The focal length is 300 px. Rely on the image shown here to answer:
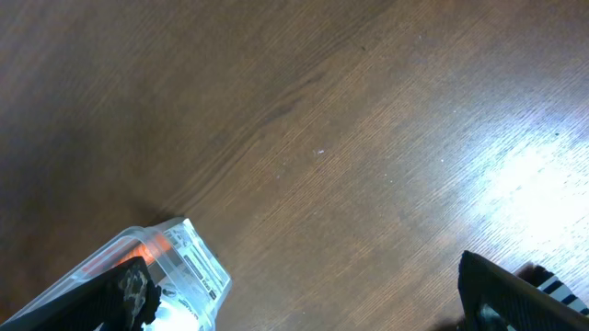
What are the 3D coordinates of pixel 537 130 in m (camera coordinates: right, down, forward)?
(0.263, -0.037, 0.316)

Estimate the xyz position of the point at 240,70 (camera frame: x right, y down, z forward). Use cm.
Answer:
(-6.0, -11.1, 35.2)

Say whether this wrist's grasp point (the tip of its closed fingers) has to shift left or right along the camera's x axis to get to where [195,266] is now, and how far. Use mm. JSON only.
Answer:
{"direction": "left", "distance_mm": 102}

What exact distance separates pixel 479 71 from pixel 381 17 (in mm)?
121

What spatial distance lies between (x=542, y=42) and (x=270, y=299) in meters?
0.42

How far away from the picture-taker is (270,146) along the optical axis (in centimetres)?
35.5

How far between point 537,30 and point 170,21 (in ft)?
1.34

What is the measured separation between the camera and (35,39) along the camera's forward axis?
0.38m

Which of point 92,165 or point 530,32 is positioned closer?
point 530,32

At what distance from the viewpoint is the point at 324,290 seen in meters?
0.36

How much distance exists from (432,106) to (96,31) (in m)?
0.42

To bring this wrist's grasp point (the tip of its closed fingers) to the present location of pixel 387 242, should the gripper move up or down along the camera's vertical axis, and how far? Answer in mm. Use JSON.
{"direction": "down", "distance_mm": 56}

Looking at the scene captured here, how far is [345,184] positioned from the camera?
347mm

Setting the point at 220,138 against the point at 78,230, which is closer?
the point at 220,138

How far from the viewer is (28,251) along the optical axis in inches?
16.18

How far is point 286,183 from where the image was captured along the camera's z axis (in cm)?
35.6

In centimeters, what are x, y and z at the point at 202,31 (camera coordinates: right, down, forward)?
(-10.6, -15.9, 35.5)

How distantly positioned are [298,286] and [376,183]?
0.516 feet

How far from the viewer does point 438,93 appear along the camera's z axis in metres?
0.33

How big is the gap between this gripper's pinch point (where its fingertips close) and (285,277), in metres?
0.29

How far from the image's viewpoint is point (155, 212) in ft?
1.25

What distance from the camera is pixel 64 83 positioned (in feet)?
1.26

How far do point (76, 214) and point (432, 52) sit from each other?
19.13 inches

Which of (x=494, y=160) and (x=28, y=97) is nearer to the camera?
(x=494, y=160)

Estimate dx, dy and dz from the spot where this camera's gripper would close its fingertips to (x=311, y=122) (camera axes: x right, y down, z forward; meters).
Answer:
(0.023, -0.083, 0.252)
